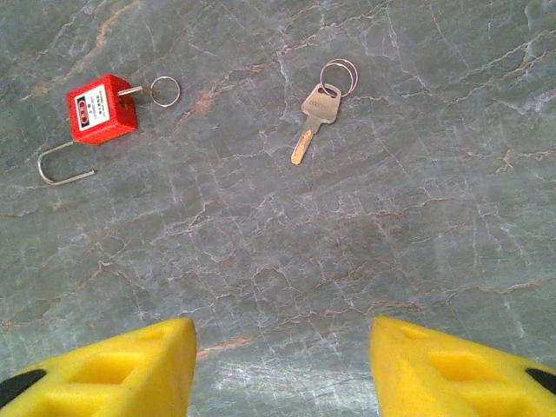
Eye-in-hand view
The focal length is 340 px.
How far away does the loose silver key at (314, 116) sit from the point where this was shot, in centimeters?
roughly 21.2 centimetres
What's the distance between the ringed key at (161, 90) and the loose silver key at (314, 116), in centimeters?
roughly 12.1 centimetres
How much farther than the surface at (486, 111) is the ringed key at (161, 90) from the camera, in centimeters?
roughly 6.7 centimetres
